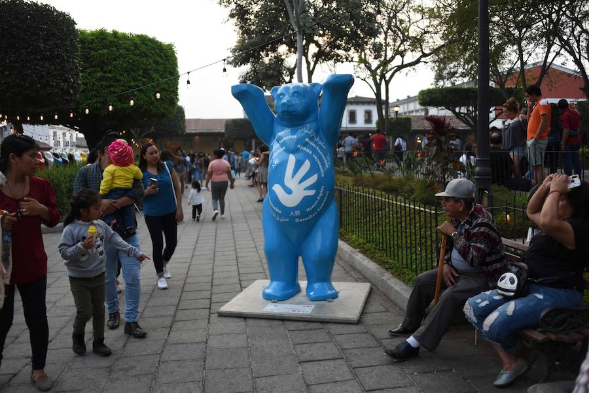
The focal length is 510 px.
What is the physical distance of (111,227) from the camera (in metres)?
4.74

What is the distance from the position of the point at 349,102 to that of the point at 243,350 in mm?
60736

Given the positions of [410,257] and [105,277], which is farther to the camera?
[410,257]

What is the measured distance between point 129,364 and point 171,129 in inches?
1736

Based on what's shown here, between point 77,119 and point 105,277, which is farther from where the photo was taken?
point 77,119

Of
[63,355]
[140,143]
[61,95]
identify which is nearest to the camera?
[63,355]

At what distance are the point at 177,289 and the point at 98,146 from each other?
183 cm

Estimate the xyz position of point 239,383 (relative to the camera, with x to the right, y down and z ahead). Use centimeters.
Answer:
(-36, 123, 336)

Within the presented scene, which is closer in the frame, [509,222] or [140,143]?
[509,222]

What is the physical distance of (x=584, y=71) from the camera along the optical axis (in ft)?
49.9

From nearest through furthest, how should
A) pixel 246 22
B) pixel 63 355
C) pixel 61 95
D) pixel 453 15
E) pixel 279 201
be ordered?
pixel 63 355, pixel 279 201, pixel 453 15, pixel 61 95, pixel 246 22

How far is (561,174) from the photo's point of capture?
120 inches

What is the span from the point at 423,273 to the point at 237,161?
29378mm

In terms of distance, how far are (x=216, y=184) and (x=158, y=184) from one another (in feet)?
20.0

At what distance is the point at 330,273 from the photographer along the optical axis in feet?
16.5

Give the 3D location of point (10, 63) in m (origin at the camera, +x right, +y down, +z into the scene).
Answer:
(-6.39, -3.01, 11.50)

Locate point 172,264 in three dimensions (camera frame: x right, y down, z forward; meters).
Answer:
(-1.76, 0.98, 7.36)

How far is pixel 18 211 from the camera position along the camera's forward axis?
329 centimetres

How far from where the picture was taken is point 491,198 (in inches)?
189

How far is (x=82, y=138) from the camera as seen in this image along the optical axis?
54812 millimetres

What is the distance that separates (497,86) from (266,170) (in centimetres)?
2501

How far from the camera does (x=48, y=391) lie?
334cm

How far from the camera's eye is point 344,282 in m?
5.84
